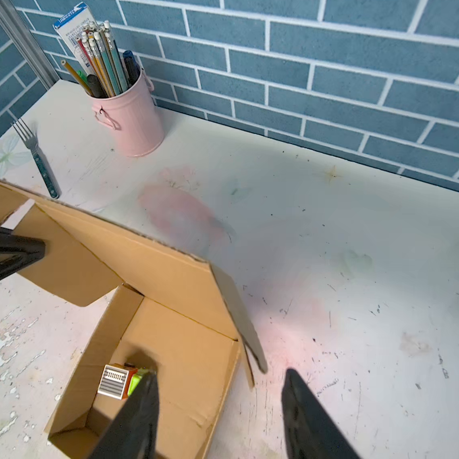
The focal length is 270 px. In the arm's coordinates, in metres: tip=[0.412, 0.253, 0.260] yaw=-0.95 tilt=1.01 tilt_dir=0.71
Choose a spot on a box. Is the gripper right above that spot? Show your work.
Box: at (175, 323)
Spot straight below the gripper: (244, 398)
Offset right in the image ≈ -0.083 m
Offset up in the image ≈ 0.078 m
Image right, in the arm's axes = (cos(yaw), sin(yaw)) = (cos(-0.95), sin(-0.95)) = (0.582, -0.813)
Image up, in the arm's axes = (-sin(yaw), cos(yaw)) = (0.813, 0.582)
Move = offset right · image right + offset up · image up = -0.083 · (0.582, -0.813) + 0.078 · (0.813, 0.582) = (0.015, 0.113) m
Goal = tip + move = (0.412, 0.253) + (0.015, 0.113) = (0.427, 0.366) m
Distance to move = √(0.015² + 0.113²) = 0.114 m
Lined up (within 0.02 m)? 0.114 ≥ 0.02, so no
